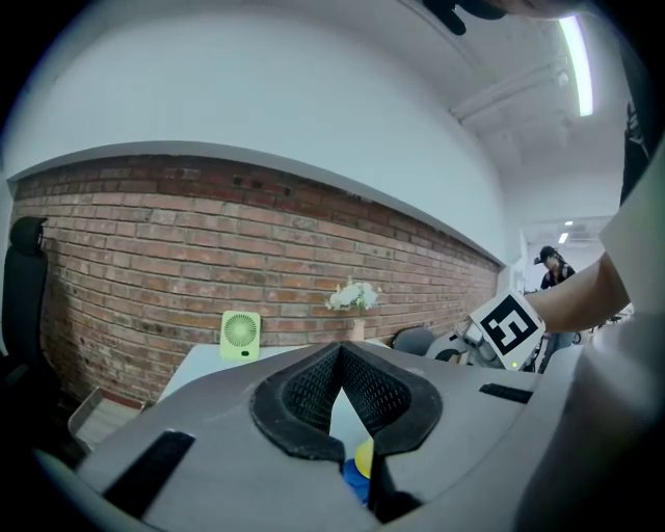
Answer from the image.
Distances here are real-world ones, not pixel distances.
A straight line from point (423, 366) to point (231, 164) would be 74.4 cm long.
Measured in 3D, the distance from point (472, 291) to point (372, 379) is 182.1 cm.
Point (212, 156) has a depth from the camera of 40.0 cm.
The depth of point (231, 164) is 47.3 cm.
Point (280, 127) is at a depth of 41.0 cm.
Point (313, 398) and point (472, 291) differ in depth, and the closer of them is point (313, 398).
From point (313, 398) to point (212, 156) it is 70.4 cm.
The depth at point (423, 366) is 6.9 cm.
